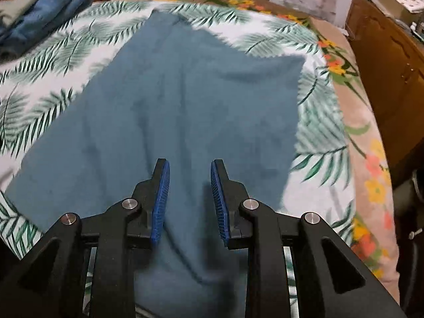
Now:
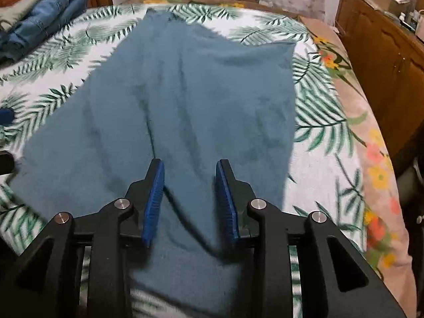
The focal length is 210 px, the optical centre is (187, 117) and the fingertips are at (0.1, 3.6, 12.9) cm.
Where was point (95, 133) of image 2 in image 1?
[92, 148]
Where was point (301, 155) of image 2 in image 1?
[297, 185]
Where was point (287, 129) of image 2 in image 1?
[285, 157]
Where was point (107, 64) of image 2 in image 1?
[107, 71]
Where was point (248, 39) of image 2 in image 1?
[256, 48]
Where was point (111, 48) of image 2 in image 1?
[113, 50]
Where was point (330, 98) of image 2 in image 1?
[333, 122]
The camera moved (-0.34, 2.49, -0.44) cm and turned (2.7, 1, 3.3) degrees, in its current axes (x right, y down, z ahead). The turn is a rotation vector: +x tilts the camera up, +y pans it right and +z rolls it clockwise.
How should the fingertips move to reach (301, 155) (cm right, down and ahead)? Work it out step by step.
In image 1: (297, 185)
Lens distortion: too large to triangulate
Estimated depth ≈ 14.6 cm
Right of the camera ≈ 9.0 cm
Down from the camera ≈ 3.0 cm
Offset = (right, down, depth) - fingertips = (9.0, 3.0, 14.6) - (0.1, 3.6, 12.9) = (8.9, -0.6, 1.7) cm
Between the fingers? no
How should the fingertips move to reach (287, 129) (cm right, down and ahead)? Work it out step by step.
In image 1: (285, 157)
Lens distortion: noticeable, but triangulation still works here
With the camera's turn undone = (285, 157) rotated by (-2.7, -1, -3.3) degrees = (284, 161)
Disparity in y = 161 - 129 = 32 px
Pixels from centre = 161 - 117 = 44 px
Depth = (focal length × move down - pixels from centre × move ahead) / disparity = (210 × 2.49 - 44 × (-0.44)) / 32 = (522.9 - (-19.36)) / 32 = 542.26 / 32 = 16.9 cm
Right of the camera ≈ 8.7 cm
Down from the camera ≈ 1.1 cm
Offset = (right, down, depth) - fingertips = (8.7, 1.1, 16.9) - (0.1, 3.6, 12.9) = (8.6, -2.5, 4.0) cm
Between the fingers? no
